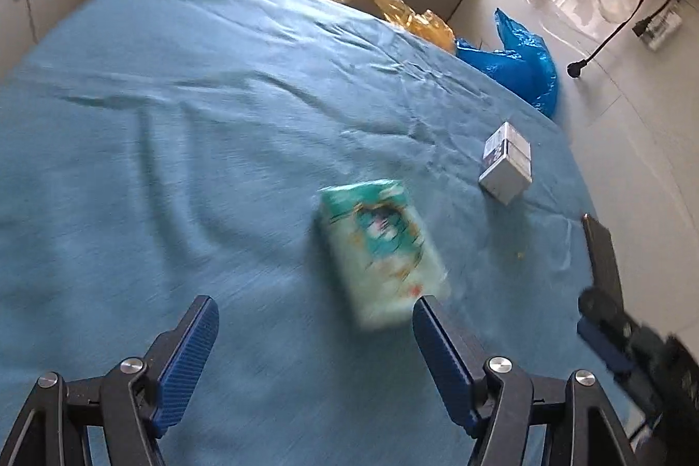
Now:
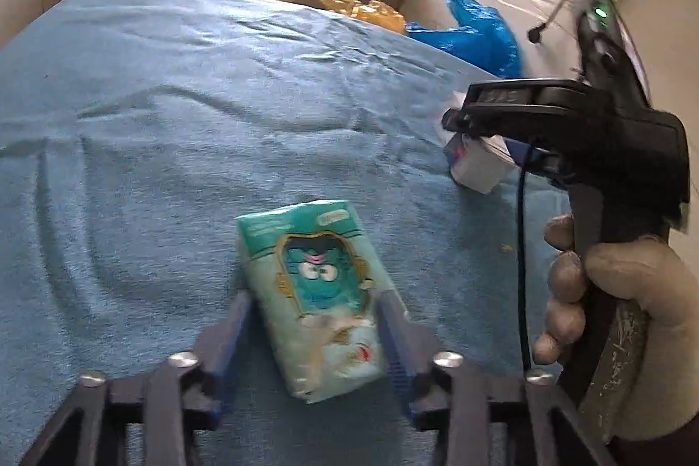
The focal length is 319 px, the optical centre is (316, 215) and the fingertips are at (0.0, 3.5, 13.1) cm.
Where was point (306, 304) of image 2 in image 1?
[373, 254]
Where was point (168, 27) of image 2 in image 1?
[252, 16]
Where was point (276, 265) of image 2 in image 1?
[351, 225]
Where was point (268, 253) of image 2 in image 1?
[345, 217]
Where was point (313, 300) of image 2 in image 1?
[378, 252]
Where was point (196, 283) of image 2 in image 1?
[285, 238]
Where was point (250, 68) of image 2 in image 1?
[328, 69]
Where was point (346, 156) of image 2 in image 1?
[404, 159]
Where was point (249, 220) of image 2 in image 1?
[330, 191]
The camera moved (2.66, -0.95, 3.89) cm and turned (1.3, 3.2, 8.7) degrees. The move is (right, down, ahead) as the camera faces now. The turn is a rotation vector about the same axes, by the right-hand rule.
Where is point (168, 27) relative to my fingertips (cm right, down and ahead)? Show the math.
Match in image 1: (252, 16)
Lens distortion: too large to triangulate
Estimated depth ≈ 22.5 cm
Right of the camera ≈ -13.2 cm
Down from the camera ≈ -16.8 cm
From the fingertips = (right, down, depth) − fingertips = (-13.2, -16.8, 22.5) − (0.0, 3.5, 13.1) = (-13.2, -20.3, 9.4) cm
Between the fingers? no
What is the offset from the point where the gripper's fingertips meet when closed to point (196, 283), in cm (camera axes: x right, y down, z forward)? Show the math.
Match in image 1: (285, 238)
Lens distortion: too large to triangulate
Estimated depth ≈ 12.3 cm
Right of the camera ≈ -4.9 cm
Down from the camera ≈ 2.8 cm
From the fingertips = (right, down, depth) − fingertips = (-4.9, 2.8, 12.3) − (0.0, 3.5, 13.1) = (-4.9, -0.7, -0.8) cm
Between the fingers? maybe
